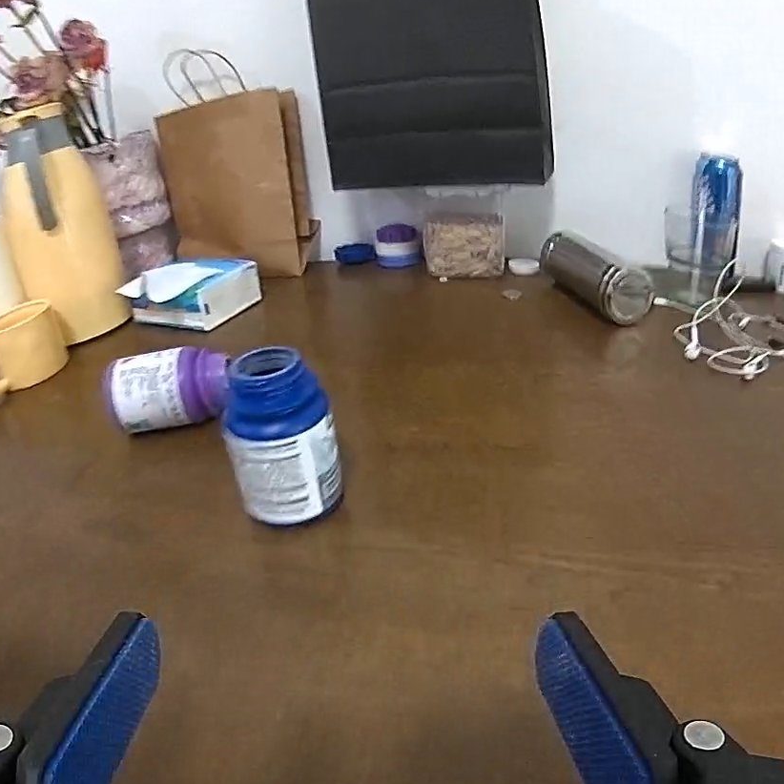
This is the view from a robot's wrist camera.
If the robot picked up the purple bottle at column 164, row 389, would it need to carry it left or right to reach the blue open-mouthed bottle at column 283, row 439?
right

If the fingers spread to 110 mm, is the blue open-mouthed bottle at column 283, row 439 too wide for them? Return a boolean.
false

